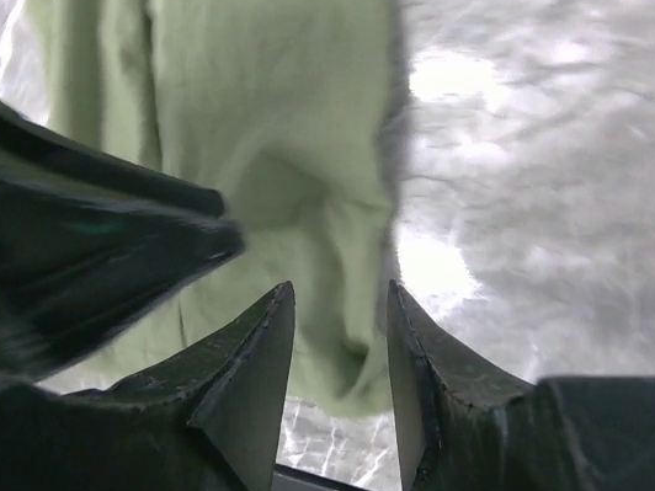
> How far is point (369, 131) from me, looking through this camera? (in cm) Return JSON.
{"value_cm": 21.5}
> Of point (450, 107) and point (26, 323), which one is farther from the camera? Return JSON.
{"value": "point (450, 107)"}
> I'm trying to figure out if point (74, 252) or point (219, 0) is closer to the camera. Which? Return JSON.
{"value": "point (74, 252)"}
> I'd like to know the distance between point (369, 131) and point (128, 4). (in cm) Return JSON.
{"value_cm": 16.6}
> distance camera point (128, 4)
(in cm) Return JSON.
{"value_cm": 27.4}
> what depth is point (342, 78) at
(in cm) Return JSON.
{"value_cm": 21.7}
